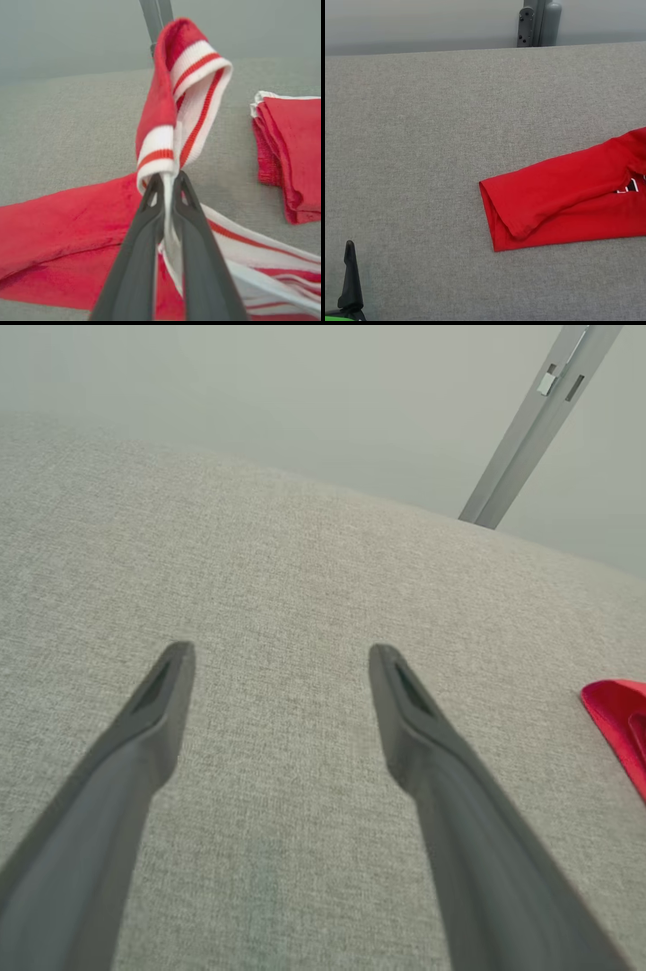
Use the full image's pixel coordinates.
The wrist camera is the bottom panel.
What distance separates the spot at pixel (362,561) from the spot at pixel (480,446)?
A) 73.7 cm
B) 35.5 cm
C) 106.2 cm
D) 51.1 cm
D)
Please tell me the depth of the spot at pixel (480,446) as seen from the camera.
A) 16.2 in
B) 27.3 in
B)
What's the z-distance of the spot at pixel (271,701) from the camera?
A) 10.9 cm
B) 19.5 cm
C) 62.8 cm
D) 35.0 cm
B)
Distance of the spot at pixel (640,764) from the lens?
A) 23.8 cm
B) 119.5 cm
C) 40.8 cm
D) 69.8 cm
A)
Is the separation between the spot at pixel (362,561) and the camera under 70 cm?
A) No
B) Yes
B)
